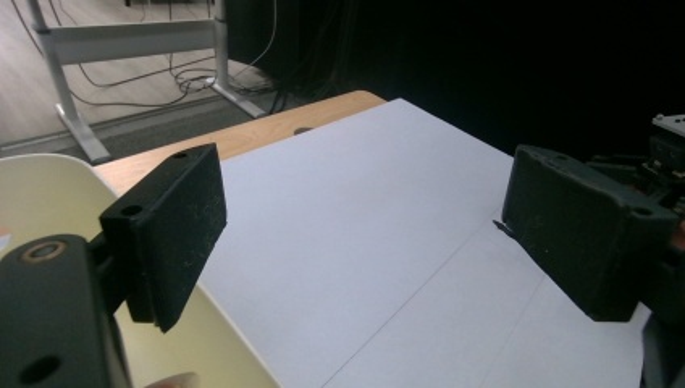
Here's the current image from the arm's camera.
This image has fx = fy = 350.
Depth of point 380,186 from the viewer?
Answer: 49.4 cm.
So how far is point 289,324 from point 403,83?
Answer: About 138.2 cm apart.
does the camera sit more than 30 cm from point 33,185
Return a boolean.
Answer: False
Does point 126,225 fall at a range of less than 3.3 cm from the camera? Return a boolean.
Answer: False
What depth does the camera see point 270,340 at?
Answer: Roughly 28.4 cm from the viewpoint.
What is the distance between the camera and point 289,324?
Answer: Somewhere near 29.8 cm.
